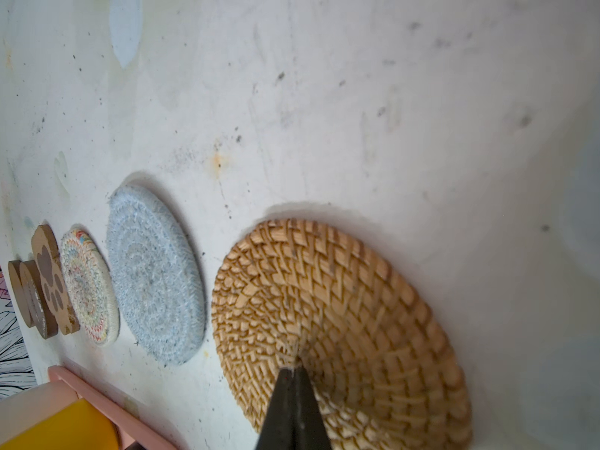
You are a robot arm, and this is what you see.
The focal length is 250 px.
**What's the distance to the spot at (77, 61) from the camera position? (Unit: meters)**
Estimated at 0.168 meters.

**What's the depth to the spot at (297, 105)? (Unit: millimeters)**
It's 86 millimeters away.

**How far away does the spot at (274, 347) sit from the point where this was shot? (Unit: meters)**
It's 0.100 meters away.

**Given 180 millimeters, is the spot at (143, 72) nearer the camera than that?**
Yes.

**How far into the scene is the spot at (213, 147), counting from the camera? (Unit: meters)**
About 0.110 meters.

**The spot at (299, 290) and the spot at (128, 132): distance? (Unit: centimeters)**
I'd say 13.7 centimeters.

